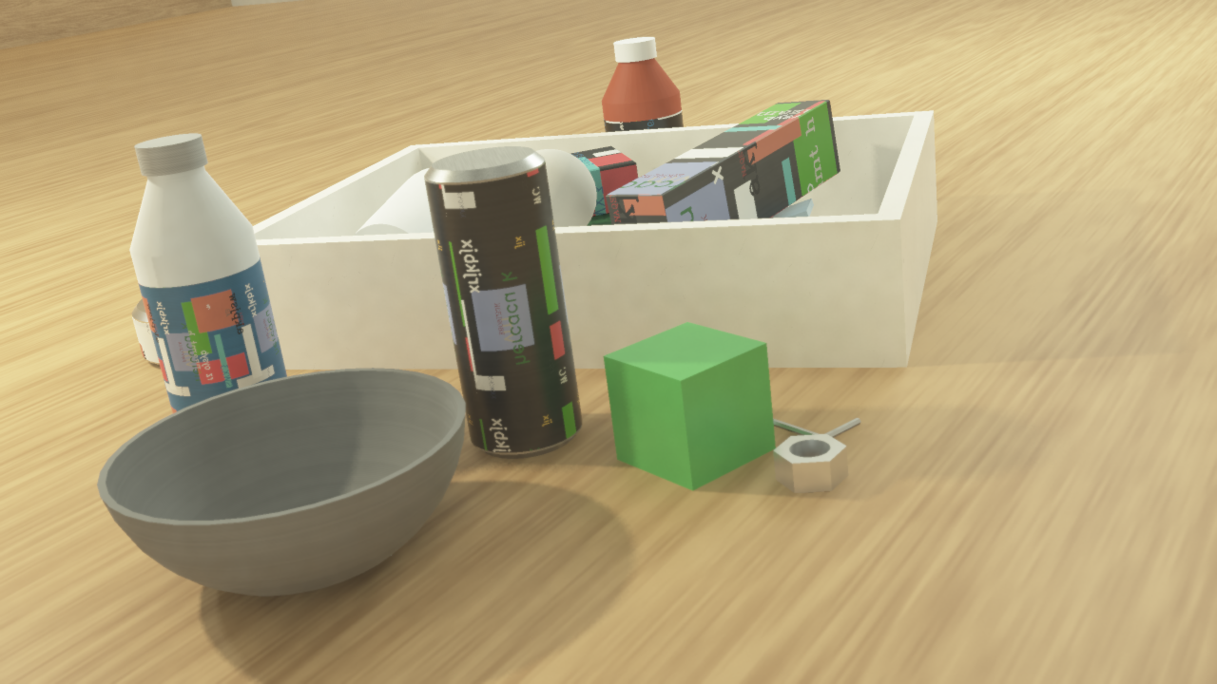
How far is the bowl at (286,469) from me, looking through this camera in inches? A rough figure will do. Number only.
21
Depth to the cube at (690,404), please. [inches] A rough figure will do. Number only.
20
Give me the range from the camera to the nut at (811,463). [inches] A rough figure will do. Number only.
20
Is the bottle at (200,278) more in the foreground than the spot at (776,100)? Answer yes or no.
Yes.
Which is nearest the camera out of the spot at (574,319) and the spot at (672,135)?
spot at (574,319)
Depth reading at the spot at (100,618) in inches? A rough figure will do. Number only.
19
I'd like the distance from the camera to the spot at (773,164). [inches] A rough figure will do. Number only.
29
